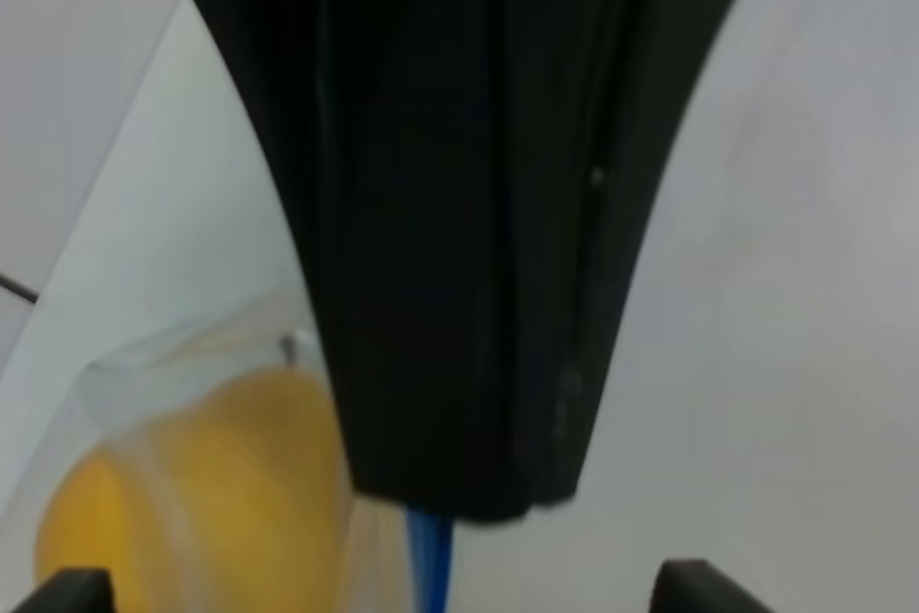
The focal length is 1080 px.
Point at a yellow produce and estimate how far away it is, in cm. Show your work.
Location: (248, 489)
Edge pixels: (48, 507), (340, 539)
Size in pixels = √((340 - 48)² + (539 - 507)²) = 294 px
Actual size ≈ 7.2 cm
Distance = focal length × actual size / size in pixels = 1080 × 7.2 / 294 = 26.4 cm
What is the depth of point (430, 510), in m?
0.114
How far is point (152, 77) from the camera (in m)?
0.525
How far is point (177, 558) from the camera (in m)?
0.251
